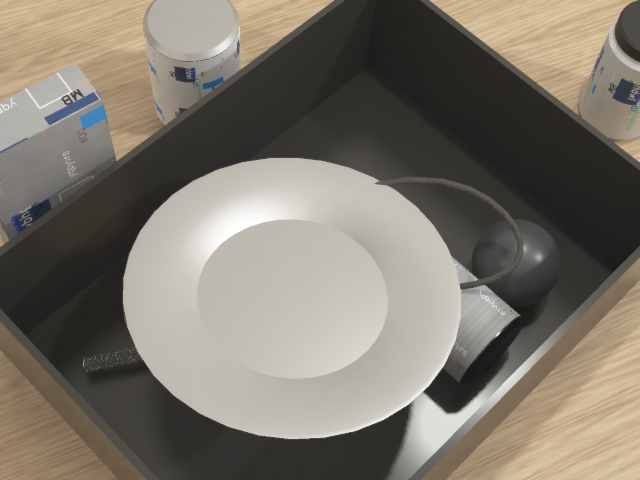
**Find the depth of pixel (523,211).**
~87.2 cm

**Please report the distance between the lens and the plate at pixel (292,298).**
~72.6 cm

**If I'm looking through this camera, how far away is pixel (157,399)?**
~78.0 cm

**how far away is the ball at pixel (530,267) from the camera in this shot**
~77.8 cm

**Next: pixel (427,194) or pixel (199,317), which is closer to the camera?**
pixel (199,317)

